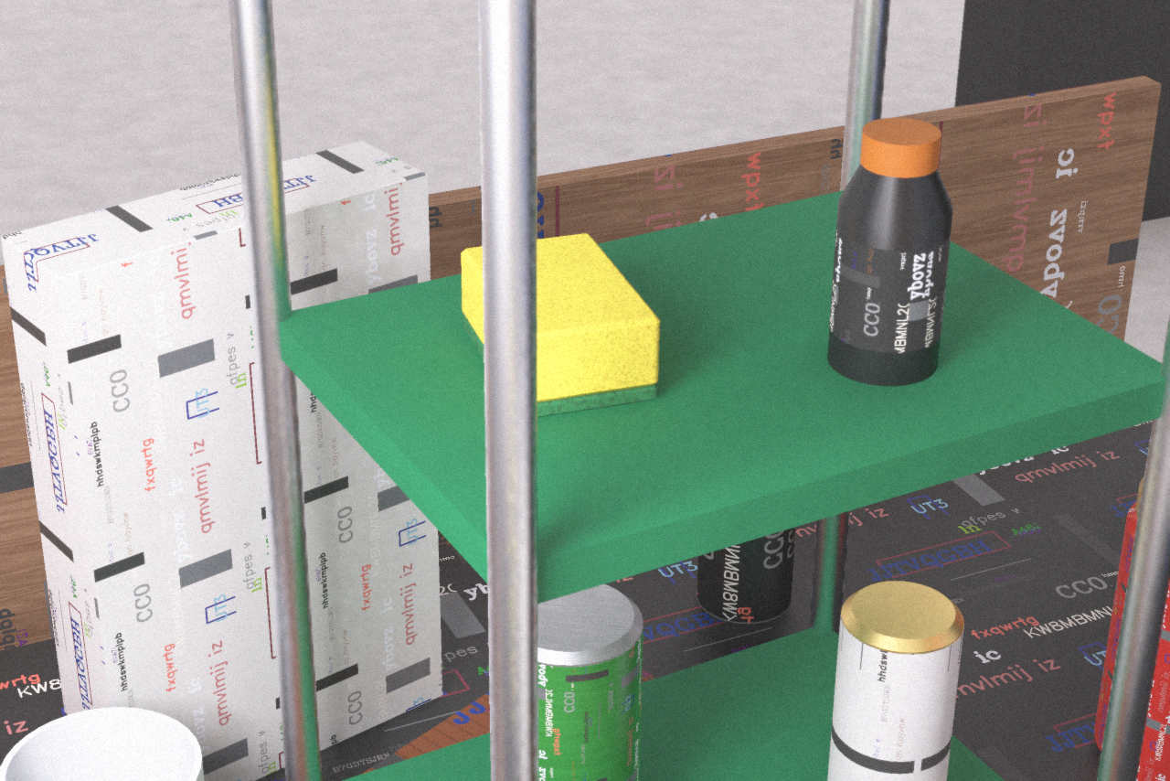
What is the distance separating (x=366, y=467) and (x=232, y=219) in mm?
154

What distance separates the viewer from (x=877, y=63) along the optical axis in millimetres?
969

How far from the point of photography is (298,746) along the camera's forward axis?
0.972m

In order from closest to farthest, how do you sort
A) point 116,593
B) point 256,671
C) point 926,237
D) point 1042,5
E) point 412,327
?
point 926,237, point 412,327, point 116,593, point 256,671, point 1042,5

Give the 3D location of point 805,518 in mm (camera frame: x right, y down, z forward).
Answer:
(81, 47, 763)

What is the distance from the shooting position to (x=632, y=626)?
907 millimetres

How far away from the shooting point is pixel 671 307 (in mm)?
886

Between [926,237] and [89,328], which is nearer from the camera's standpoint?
[926,237]

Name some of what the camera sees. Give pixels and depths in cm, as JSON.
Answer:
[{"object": "box", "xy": [189, 461], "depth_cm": 93.0}]

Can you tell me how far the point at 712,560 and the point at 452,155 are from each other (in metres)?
2.866

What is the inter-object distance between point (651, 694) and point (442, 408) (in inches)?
12.41

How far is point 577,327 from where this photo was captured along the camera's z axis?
2.582 feet

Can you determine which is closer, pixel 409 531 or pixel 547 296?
pixel 547 296

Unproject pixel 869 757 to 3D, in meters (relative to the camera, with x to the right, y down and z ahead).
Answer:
(0.125, 0.161, 0.908)

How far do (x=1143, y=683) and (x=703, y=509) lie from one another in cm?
26.7

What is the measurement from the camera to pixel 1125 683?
89.7 centimetres

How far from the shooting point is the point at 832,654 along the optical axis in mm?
1100

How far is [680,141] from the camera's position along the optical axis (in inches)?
158.05
